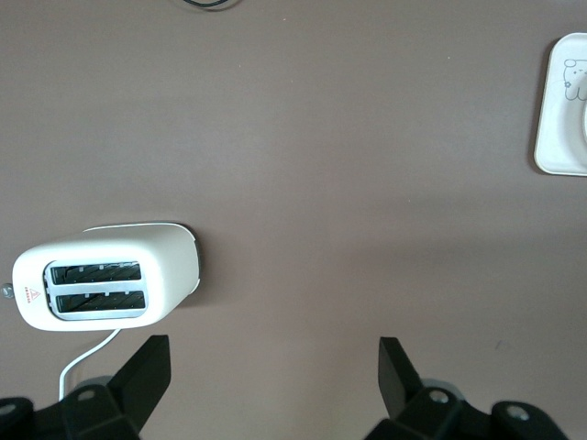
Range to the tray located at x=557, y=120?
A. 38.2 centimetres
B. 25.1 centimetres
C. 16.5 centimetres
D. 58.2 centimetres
D
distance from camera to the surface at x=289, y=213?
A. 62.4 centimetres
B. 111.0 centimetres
A
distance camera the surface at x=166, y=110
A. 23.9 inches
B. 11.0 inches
A
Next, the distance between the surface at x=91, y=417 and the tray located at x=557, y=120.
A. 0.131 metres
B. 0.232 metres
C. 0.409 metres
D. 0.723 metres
D
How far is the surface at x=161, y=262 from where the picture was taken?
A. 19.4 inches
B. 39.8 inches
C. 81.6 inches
A
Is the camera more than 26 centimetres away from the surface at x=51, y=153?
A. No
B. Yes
B
